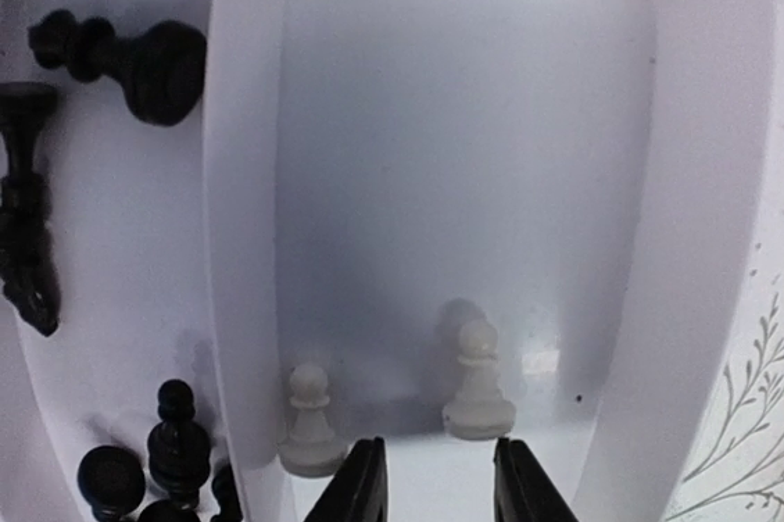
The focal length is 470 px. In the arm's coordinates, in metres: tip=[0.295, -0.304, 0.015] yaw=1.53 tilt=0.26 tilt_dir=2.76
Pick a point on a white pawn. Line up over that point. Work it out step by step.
White pawn: pixel (479, 413)
Going straight down, the gripper lands at: (437, 431)
Gap right in the image ≈ 0.010 m
Gap up in the image ≈ 0.008 m
Image right, in the arm's axes = (cos(yaw), sin(yaw)) = (cos(1.53), sin(1.53)) = (0.041, 0.999)
Image up, in the arm's axes = (-sin(yaw), cos(yaw)) = (-0.999, 0.041)
Move = gap right × image right + gap up × image up = 0.010 × (0.041, 0.999) + 0.008 × (-0.999, 0.041) = (-0.008, 0.010) m
New position = tip + move = (0.295, -0.304) + (-0.008, 0.010) = (0.287, -0.294) m
Length of the move = √((-0.008)² + 0.010²) = 0.013 m
Lined up to begin with (within 0.02 m)? 0.013 < 0.02, so yes
